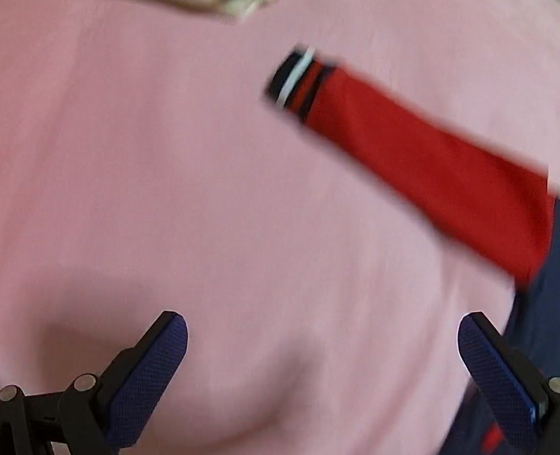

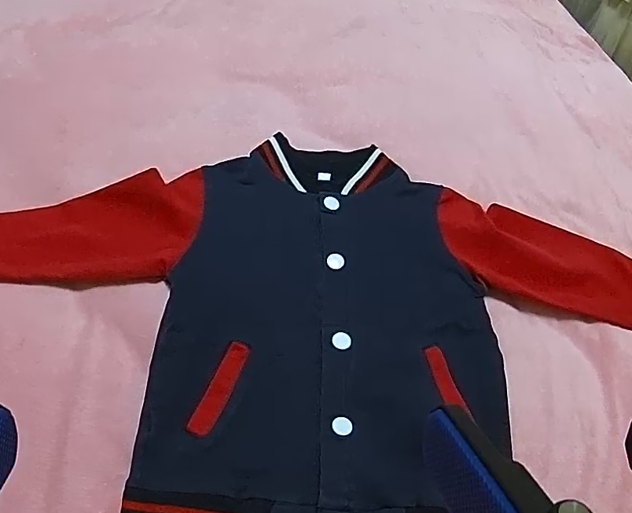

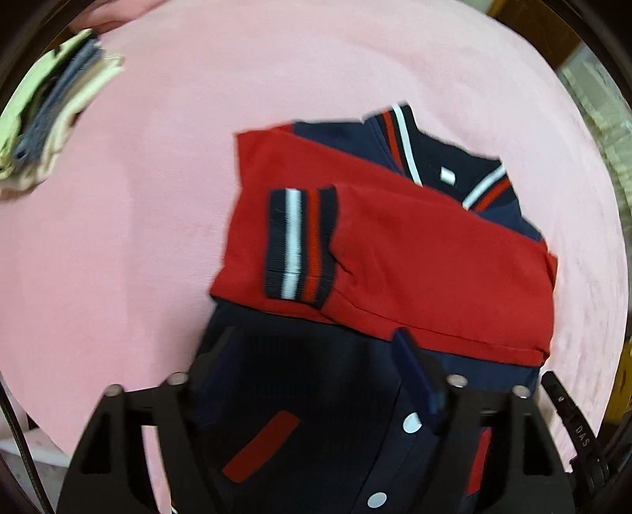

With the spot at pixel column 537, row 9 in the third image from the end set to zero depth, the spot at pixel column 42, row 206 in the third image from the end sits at -12.2 inches.
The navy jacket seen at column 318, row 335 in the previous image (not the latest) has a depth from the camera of 17.2 inches.
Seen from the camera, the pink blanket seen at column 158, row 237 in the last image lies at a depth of 5.7 inches.
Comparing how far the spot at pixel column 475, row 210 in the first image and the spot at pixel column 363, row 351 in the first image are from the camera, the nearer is the spot at pixel column 363, row 351 in the first image.
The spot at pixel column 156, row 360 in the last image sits 5.1 inches from the camera.
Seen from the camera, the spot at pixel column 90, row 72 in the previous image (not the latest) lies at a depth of 25.0 inches.
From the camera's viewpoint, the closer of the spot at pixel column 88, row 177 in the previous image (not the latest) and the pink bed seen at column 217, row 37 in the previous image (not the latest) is the spot at pixel column 88, row 177 in the previous image (not the latest).
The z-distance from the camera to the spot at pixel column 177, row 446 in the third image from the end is 5.5 inches.
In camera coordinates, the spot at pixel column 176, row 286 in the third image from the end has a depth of 6.4 inches.
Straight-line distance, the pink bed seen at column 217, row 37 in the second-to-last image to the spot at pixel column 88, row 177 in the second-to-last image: 13.7 inches.
